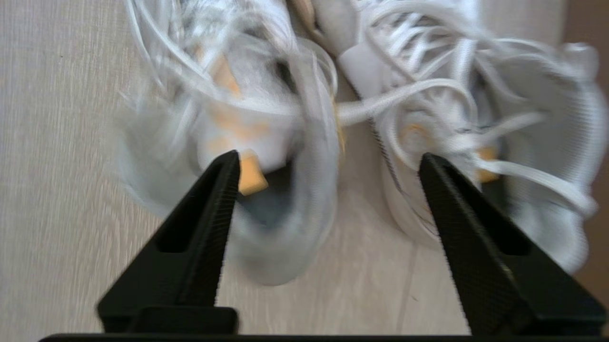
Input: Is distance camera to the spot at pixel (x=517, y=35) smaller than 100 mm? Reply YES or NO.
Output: NO
